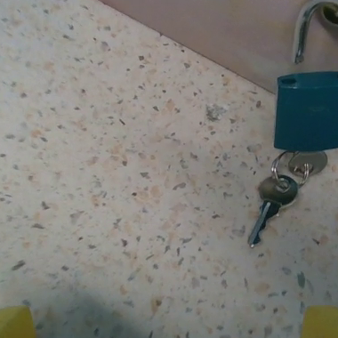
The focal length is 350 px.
Aligning the fingers with the padlock seen at (316, 111), as seen in the wrist camera, takes a vertical move of 5 centimeters up.
You point straight at the key seen at (268, 211) after moving 4 centimeters right and 1 centimeter up.
The lateral and vertical move bringing the gripper in line with the tin seen at (232, 22) is 3 centimeters right and 7 centimeters up.
The lateral shift required before the jaws line up with the padlock seen at (316, 111) is 5 centimeters right.
